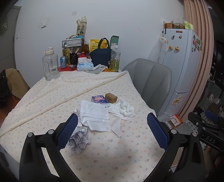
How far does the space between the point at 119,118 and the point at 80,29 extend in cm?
102.8

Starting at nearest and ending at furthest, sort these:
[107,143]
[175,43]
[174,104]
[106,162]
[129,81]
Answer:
[106,162]
[107,143]
[129,81]
[175,43]
[174,104]

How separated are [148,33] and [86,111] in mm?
1303

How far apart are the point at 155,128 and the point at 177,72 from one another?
3.754 ft

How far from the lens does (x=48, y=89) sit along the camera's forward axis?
368 mm

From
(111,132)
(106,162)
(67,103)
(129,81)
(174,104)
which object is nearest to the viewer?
(106,162)

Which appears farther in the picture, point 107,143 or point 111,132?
point 111,132

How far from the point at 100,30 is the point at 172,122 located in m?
1.692

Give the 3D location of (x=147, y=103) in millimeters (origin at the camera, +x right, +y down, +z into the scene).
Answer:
(305, 114, 684)

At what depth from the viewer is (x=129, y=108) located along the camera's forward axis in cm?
32.2

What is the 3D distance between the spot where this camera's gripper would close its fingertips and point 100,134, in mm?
148

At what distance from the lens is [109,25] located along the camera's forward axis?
87.7cm

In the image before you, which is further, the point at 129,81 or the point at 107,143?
the point at 129,81

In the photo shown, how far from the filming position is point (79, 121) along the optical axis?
0.232m

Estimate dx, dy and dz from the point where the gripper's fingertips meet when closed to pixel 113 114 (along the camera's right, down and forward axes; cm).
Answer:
(0.4, 5.6, 18.1)

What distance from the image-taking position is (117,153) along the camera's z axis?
18.4 centimetres

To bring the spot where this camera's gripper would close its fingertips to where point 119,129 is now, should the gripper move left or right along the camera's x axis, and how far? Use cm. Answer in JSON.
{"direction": "right", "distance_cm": 2.4}

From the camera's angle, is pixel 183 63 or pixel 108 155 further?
pixel 183 63

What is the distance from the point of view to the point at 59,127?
7.0 cm

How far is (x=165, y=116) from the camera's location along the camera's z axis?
37.94 inches

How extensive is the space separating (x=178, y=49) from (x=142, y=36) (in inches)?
21.30

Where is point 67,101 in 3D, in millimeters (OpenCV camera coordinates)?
(-196, 53, 340)

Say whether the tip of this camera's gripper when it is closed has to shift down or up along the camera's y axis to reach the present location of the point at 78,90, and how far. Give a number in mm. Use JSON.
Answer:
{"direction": "up", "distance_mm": 30}

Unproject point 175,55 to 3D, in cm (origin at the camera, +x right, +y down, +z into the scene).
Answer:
(83.9, -45.8, 84.4)

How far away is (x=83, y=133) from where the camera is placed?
197mm

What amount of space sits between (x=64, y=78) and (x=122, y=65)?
2.928 ft

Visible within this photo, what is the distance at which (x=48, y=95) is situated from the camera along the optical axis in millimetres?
355
